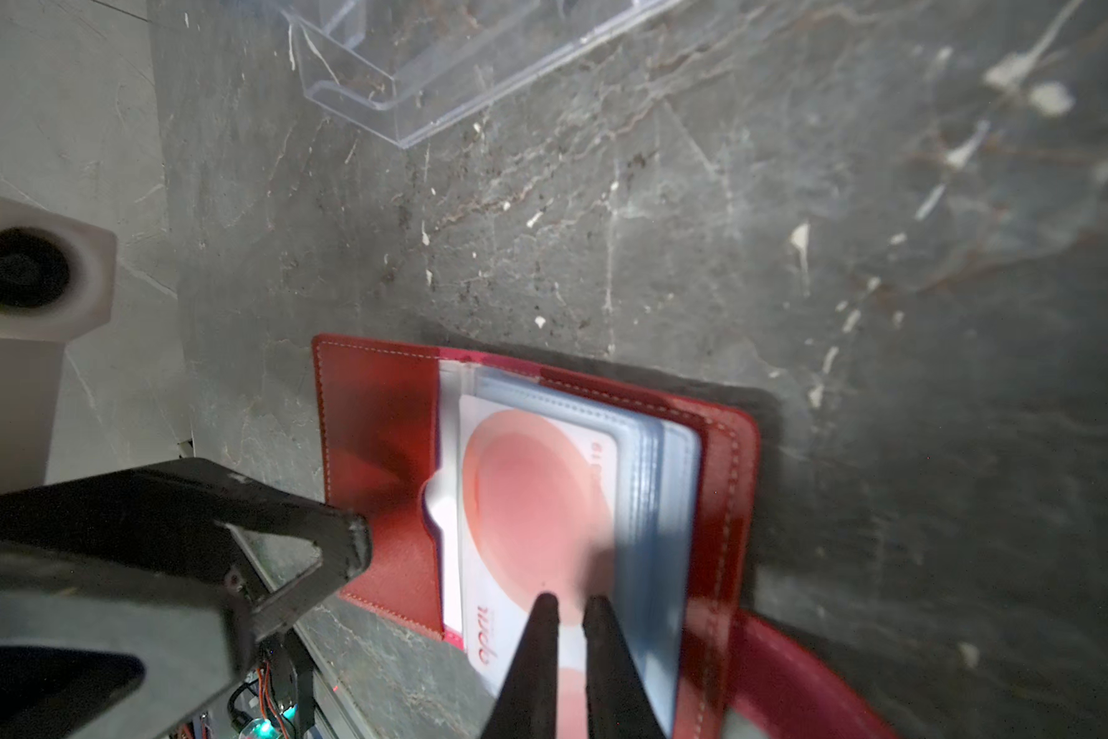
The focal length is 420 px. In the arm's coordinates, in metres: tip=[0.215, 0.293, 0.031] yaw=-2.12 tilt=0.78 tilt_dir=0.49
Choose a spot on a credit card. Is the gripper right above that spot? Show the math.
Credit card: at (524, 512)
Spot straight below the gripper: (568, 613)
Offset right in the image ≈ -0.021 m
Offset up in the image ≈ 0.014 m
Image right, in the arm's axes = (cos(yaw), sin(yaw)) = (cos(-2.12), sin(-2.12)) = (-0.522, -0.853)
Image up, in the arm's axes = (-sin(yaw), cos(yaw)) = (0.853, -0.522)
Move = offset right * image right + offset up * image up = -0.021 * (-0.522, -0.853) + 0.014 * (0.853, -0.522) = (0.023, 0.011) m
Target = tip + move = (0.215, 0.293) + (0.023, 0.011) = (0.238, 0.304) m
Length of the move = sqrt(0.023^2 + 0.011^2) = 0.025 m
Lined up (within 0.02 m)? 0.025 >= 0.02, so no
